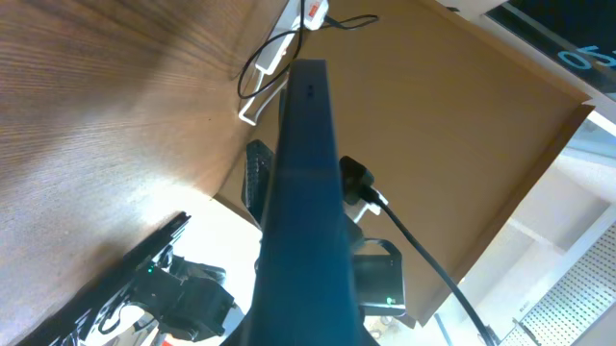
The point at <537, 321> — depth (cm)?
219.9
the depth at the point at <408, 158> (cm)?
93.4
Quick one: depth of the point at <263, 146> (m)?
0.323
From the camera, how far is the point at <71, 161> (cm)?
22.0
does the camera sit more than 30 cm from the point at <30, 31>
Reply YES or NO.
NO
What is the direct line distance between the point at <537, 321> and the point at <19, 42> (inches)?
115.3
